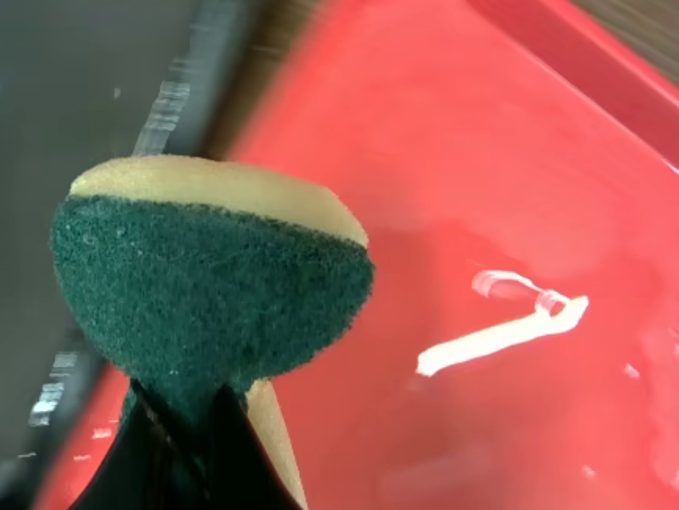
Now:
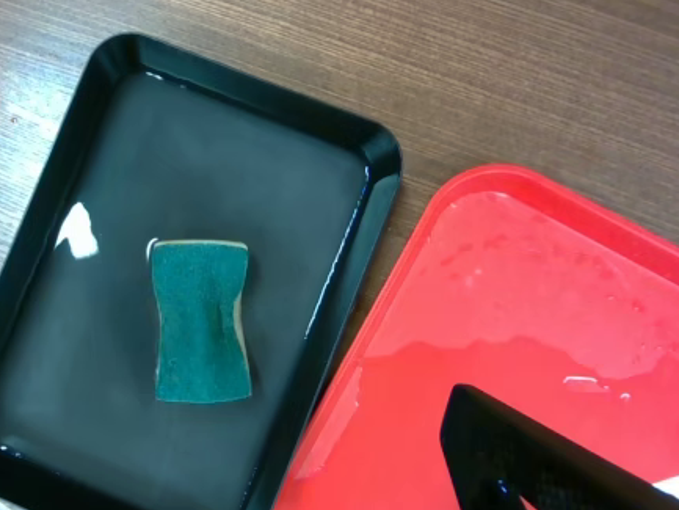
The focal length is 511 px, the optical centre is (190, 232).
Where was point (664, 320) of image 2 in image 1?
[629, 200]
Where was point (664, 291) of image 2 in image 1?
[640, 158]
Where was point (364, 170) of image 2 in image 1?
out of view
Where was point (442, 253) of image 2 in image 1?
[347, 94]
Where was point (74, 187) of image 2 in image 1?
out of view
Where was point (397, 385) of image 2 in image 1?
hidden
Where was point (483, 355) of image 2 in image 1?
[388, 250]
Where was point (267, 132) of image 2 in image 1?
out of view
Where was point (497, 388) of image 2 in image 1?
[400, 294]
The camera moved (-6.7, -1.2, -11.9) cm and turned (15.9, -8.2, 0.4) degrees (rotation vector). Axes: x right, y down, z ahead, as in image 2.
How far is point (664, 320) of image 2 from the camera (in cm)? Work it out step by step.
Match in image 1: (629, 200)
Lens distortion: too large to triangulate
Estimated depth ≈ 30.0 cm
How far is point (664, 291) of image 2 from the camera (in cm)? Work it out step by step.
Match in image 1: (640, 158)
Lens distortion: too large to triangulate
Estimated depth ≈ 30.1 cm
